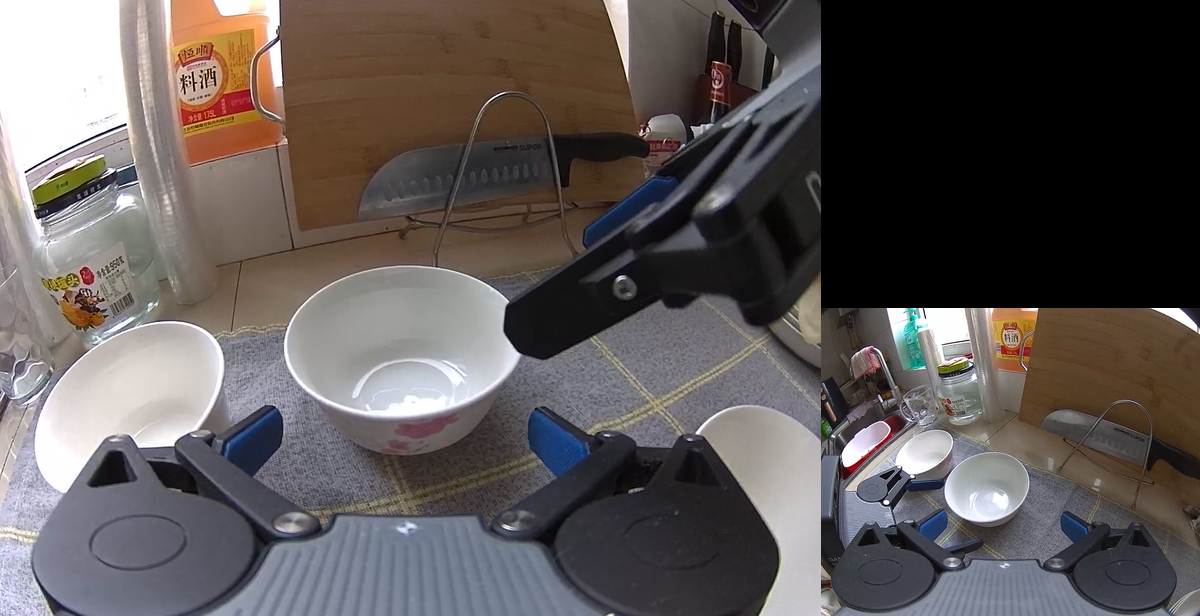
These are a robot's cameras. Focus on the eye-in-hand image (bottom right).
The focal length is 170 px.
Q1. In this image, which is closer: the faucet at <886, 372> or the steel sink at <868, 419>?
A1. The faucet.

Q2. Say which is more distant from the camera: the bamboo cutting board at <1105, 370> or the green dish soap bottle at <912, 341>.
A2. The green dish soap bottle.

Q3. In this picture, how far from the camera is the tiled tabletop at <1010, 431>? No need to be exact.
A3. 37 centimeters.

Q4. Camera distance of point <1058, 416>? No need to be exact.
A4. 24 centimeters.

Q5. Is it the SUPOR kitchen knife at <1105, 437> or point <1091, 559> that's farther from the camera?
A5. The SUPOR kitchen knife at <1105, 437>.

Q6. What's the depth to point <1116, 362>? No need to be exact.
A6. 17 centimeters.

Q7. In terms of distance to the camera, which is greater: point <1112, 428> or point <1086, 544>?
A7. Point <1112, 428>.

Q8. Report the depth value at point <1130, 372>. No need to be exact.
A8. 16 centimeters.

